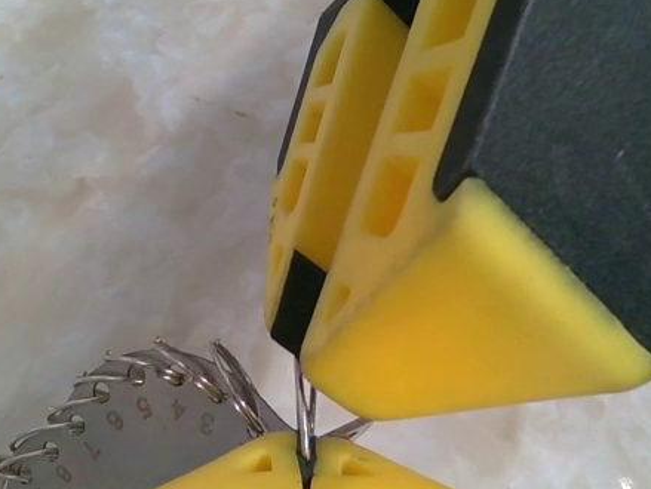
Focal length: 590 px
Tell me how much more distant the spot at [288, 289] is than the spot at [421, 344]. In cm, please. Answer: ~3.0 cm
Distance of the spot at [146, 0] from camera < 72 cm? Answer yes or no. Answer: yes
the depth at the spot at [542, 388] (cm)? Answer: ~6.9 cm
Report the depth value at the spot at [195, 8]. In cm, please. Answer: ~32.1 cm
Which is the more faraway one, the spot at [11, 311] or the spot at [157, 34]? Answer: the spot at [157, 34]
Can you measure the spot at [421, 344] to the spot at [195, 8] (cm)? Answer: ~30.2 cm
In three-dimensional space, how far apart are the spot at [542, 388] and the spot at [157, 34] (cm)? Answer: ~29.3 cm
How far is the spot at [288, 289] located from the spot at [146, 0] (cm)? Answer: ~28.2 cm
